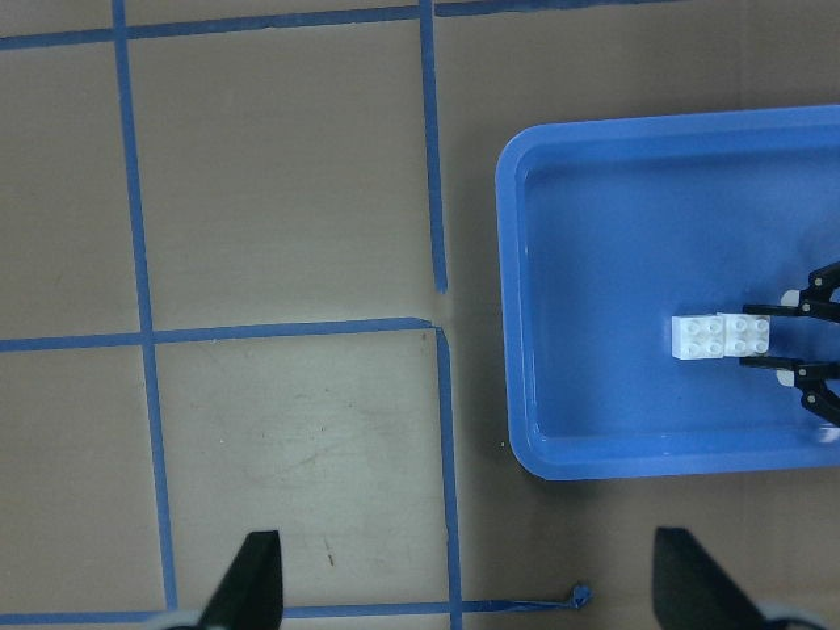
> What's the left-right and up-down distance between where the gripper is pointing and the white block at (698, 335)?
Getting the TCP in line with the white block at (698, 335) takes 195 millimetres right and 9 millimetres up.
> Estimate the camera's range to the white block at (698, 335).
The image puts the white block at (698, 335) at a depth of 463 millimetres.
